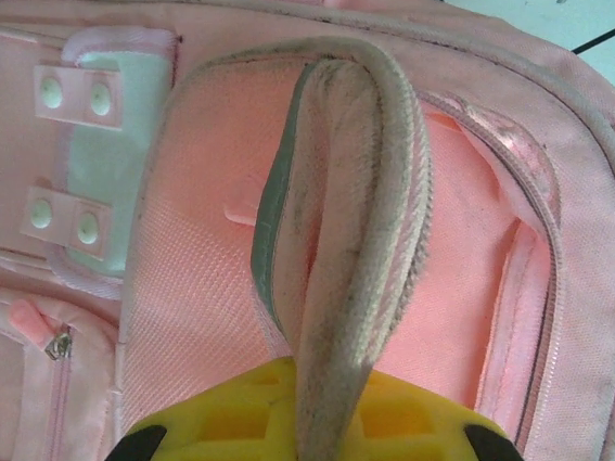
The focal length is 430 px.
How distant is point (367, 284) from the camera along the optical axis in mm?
70

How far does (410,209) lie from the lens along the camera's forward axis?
0.073 m

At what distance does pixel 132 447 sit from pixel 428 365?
0.129 metres

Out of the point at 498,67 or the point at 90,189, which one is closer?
the point at 498,67

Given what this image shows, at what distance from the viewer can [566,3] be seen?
258 mm

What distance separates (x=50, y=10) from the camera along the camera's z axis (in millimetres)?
200

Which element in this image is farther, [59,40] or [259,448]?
[59,40]

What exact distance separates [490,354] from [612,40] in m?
0.216

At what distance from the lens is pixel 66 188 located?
195 millimetres

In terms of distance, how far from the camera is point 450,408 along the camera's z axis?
7.2 centimetres

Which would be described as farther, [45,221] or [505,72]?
[45,221]

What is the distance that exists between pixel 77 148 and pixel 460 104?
6.45 inches

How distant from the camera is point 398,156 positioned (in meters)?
0.075

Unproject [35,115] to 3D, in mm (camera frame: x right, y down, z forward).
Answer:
(-130, -55, 199)

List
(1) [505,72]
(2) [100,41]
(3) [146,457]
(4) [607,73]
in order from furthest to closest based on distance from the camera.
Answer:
(4) [607,73] > (2) [100,41] > (1) [505,72] > (3) [146,457]

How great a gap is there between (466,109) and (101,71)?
153 millimetres

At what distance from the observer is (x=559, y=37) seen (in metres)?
0.258

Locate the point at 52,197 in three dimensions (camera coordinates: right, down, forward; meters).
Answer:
(-0.119, -0.015, 0.195)

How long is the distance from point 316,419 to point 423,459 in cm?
1.6

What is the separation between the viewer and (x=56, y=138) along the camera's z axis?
0.196 metres

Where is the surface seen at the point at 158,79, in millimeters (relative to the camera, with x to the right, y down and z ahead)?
(-63, -64, 179)

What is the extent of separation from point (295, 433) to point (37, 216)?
0.184 m

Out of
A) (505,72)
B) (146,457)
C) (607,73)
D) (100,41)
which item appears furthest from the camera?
(607,73)
